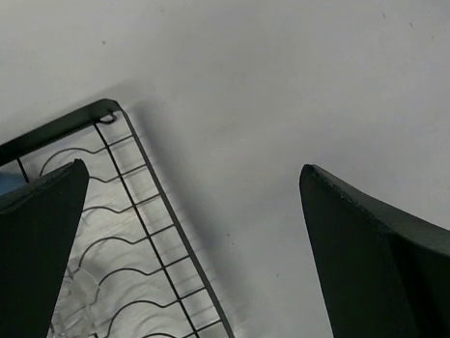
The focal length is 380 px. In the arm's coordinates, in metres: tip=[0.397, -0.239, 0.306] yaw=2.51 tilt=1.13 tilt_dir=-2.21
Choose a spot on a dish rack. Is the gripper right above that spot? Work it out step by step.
Dish rack: pixel (155, 304)
Spot straight below the gripper: (197, 203)
Offset right in the image ≈ -0.040 m
Offset up in the image ≈ -0.104 m
Image right, in the arm's axes = (cos(yaw), sin(yaw)) = (cos(2.51), sin(2.51)) = (-0.807, 0.590)
Image up, in the arm's axes = (-sin(yaw), cos(yaw)) = (-0.590, -0.807)
Move = offset right × image right + offset up × image up = -0.040 × (-0.807, 0.590) + (-0.104) × (-0.590, -0.807) = (0.094, 0.060) m
Goal = tip + move = (0.397, -0.239) + (0.094, 0.060) = (0.491, -0.179) m
Length of the move = √(0.094² + 0.060²) = 0.112 m
Lined up (within 0.02 m)? 0.112 ≥ 0.02, so no
